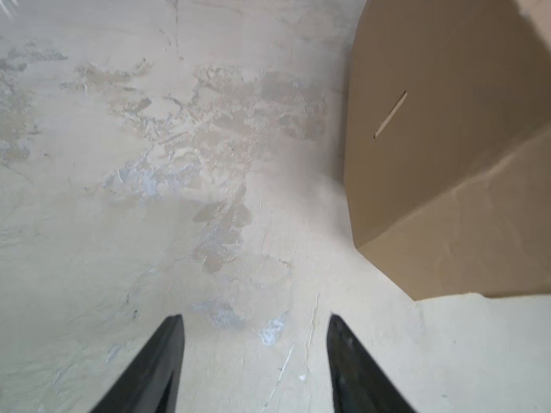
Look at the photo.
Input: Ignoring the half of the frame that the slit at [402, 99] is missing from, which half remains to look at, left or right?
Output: Right.
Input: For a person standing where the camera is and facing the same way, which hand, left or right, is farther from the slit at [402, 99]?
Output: Left.
